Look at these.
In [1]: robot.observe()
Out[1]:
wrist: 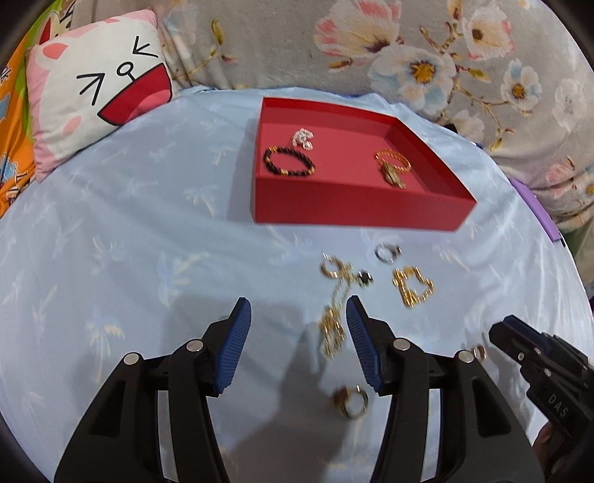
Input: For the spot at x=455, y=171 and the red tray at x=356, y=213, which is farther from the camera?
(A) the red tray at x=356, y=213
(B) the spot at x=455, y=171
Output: B
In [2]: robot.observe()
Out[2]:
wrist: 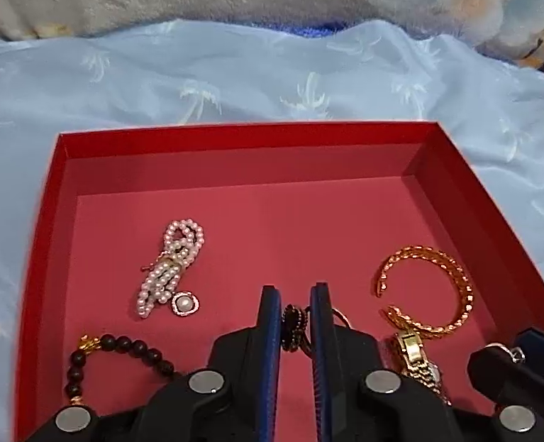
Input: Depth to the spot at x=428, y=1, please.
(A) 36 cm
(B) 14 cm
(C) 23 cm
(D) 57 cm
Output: A
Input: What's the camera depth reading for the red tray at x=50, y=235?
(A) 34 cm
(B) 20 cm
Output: B
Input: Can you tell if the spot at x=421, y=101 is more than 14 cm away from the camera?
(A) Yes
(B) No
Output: A
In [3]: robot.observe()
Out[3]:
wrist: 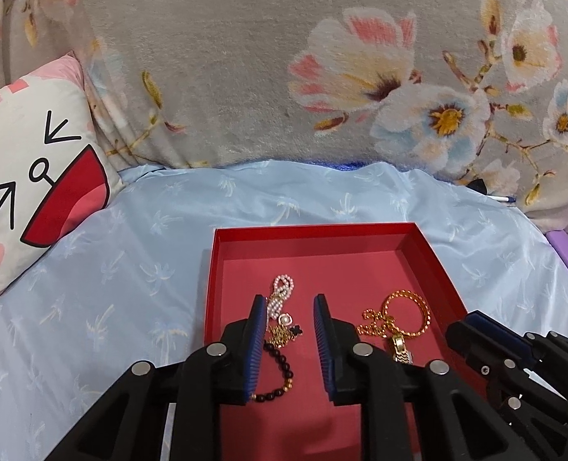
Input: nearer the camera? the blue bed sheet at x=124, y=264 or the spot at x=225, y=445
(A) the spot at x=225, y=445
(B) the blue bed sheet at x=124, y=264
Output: A
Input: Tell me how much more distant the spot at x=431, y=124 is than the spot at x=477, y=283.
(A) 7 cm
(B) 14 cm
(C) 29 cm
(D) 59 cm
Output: A
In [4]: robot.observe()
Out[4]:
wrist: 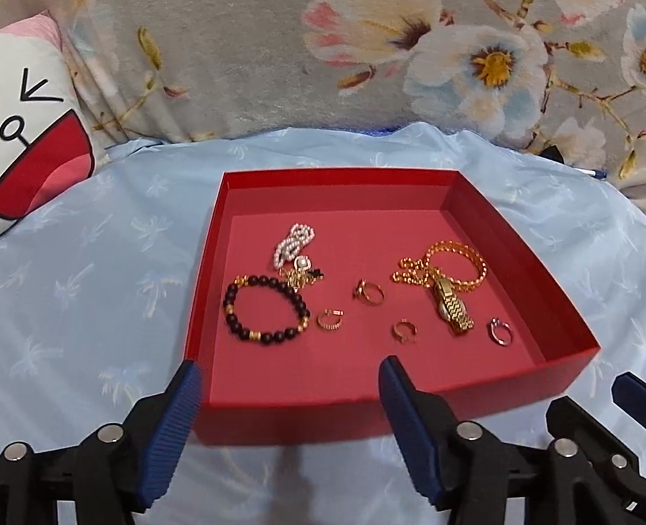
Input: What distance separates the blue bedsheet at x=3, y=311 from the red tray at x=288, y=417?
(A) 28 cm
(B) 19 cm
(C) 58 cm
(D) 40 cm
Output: A
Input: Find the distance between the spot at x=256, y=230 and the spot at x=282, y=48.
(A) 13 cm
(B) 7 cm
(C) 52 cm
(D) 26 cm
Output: D
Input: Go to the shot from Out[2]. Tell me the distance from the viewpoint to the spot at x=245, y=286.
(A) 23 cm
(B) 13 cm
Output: A
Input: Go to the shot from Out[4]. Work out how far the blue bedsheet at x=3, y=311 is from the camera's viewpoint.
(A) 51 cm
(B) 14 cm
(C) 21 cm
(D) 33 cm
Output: C
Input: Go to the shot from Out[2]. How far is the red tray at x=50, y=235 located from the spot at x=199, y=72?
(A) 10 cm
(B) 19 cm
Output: B
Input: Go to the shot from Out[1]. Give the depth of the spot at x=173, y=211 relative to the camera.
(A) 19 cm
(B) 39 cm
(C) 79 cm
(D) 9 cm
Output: A
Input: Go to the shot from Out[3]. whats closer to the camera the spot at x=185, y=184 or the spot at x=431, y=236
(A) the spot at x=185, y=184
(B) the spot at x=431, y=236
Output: B
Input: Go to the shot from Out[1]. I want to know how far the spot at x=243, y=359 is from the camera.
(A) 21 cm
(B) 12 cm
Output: B
